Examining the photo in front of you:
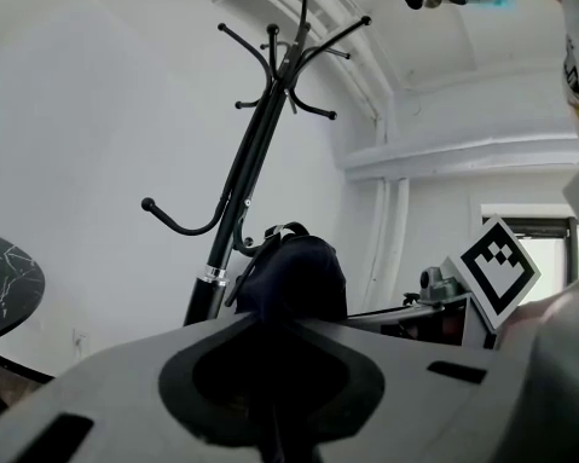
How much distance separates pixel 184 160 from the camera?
753mm

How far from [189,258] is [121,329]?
0.48 meters

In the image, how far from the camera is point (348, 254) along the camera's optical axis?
5.204 ft

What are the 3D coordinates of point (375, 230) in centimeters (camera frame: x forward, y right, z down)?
(150.2, 72.9, -0.6)

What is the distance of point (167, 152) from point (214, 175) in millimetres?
261

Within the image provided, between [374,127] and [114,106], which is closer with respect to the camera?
[114,106]

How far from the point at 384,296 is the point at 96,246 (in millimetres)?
1765

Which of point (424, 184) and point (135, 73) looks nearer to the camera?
point (135, 73)

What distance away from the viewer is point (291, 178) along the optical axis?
1236mm

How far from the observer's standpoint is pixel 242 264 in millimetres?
988

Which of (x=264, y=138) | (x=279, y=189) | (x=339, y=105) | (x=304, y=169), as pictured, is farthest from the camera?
(x=339, y=105)

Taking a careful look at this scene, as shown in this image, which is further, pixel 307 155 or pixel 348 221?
pixel 348 221

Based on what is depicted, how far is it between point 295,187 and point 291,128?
445 millimetres

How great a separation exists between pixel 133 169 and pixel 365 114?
7.327 feet

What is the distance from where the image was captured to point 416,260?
4.253 feet

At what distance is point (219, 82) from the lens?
826mm

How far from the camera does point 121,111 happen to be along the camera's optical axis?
0.52 meters

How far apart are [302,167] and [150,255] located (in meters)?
1.13

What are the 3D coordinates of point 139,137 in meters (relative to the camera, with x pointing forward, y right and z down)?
(0.601, -0.671, -0.431)

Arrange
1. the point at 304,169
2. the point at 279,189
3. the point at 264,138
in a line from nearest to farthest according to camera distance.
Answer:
the point at 264,138, the point at 279,189, the point at 304,169

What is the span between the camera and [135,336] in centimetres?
61.3

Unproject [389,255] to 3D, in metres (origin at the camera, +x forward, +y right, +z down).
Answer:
(1.378, 0.796, 0.194)

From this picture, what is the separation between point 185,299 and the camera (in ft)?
2.58
